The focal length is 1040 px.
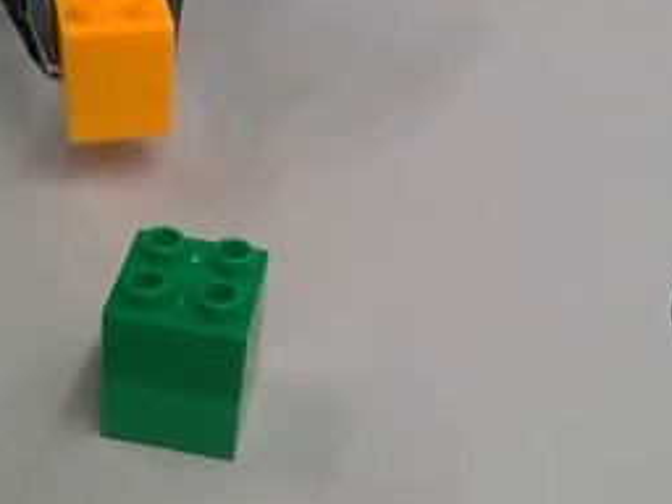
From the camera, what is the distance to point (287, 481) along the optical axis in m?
0.23

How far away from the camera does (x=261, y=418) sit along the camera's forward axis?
244 millimetres

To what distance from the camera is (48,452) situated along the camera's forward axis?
0.23m

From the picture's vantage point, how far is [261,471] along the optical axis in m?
0.23

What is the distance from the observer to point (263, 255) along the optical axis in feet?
0.77

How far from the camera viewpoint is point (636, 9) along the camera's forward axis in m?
0.47

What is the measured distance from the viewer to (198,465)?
229mm

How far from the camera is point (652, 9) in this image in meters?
0.48

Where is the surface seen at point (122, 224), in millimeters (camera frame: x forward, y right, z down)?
(294, -62, -8)

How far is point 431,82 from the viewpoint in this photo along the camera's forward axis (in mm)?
389
